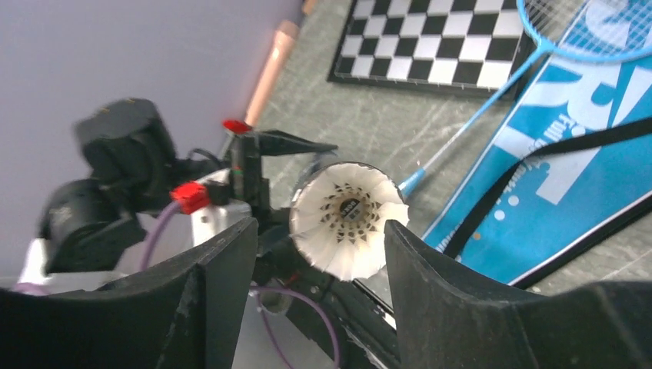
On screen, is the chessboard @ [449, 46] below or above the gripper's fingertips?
above

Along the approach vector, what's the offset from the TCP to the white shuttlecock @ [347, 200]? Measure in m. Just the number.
0.044

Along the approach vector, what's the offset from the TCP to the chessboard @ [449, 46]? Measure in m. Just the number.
0.381

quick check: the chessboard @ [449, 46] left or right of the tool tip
right

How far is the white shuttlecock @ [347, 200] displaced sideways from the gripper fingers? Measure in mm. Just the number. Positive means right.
15

